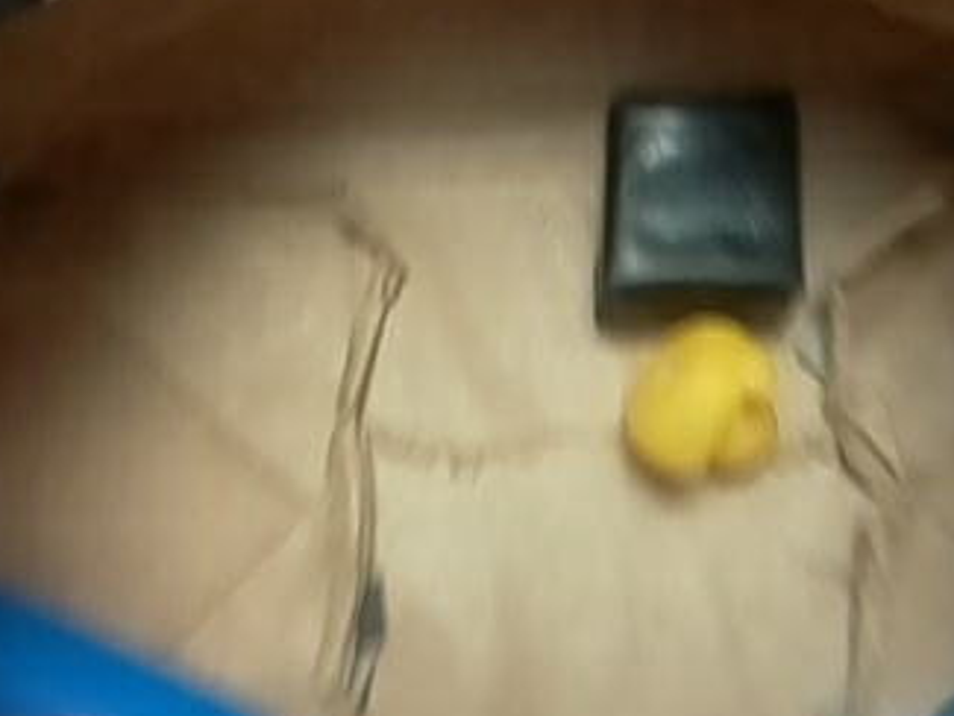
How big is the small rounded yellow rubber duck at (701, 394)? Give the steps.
Physical size ≈ 3.4 cm
Edges: (701, 315), (701, 479)
Size in the image = 479 - 315 = 164 px
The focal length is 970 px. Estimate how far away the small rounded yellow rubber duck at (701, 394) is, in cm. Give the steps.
Distance = focal length × physical size / size in the image = 970 × 3.4 / 164 = 20.1 cm
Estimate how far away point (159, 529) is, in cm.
21.1
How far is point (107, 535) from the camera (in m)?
0.211
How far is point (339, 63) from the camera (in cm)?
21.8
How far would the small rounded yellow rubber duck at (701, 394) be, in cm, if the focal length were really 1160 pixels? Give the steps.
Distance = focal length × physical size / size in the image = 1160 × 3.4 / 164 = 24.0 cm
